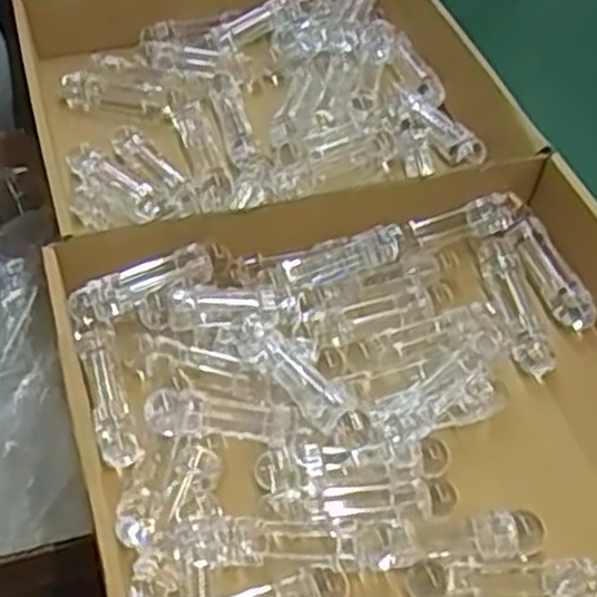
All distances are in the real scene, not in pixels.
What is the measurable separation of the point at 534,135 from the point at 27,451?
1.313ft

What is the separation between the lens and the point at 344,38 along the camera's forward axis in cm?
68.4

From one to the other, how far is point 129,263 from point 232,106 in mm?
203

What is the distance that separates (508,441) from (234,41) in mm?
381

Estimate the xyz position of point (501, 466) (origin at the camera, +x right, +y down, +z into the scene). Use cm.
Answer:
(10.9, 9.0, 48.7)

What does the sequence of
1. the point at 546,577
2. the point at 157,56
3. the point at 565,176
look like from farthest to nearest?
the point at 157,56
the point at 565,176
the point at 546,577

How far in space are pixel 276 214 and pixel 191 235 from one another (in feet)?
0.17

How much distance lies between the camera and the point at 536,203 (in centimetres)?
56.8

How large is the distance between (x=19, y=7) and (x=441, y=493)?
0.46 metres

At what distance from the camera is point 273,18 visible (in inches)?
27.76

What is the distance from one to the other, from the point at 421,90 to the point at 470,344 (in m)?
0.26

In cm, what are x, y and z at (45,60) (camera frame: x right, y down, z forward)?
(-19.9, -18.6, 69.0)

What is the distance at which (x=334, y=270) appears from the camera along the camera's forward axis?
52.5 centimetres

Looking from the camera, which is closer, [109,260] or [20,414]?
[109,260]

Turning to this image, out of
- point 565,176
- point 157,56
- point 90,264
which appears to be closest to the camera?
point 90,264

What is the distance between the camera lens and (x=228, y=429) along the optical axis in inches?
17.88

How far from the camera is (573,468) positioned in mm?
506

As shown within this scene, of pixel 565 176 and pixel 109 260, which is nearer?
pixel 109 260

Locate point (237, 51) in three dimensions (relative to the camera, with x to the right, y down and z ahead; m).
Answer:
(-0.047, -0.191, 0.690)

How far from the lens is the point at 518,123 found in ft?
1.94

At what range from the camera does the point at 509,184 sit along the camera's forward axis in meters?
0.57

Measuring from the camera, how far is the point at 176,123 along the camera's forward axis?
64.7 centimetres

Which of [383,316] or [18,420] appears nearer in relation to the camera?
[383,316]
